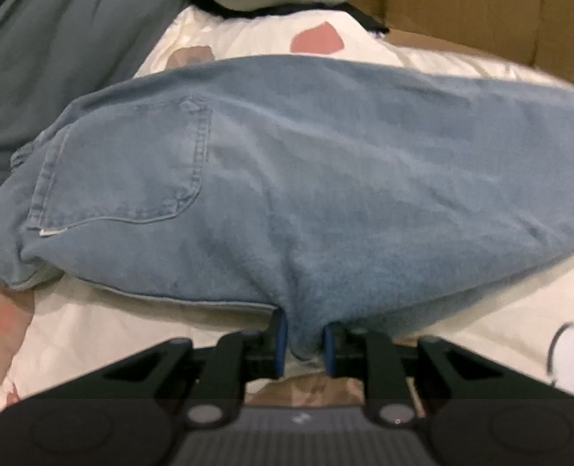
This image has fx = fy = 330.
depth to point (451, 385):
0.063 m
measured depth of point (22, 184):
0.222 m
point (493, 31) depth estimate:
0.410 m
point (69, 282) depth value:
0.227 m
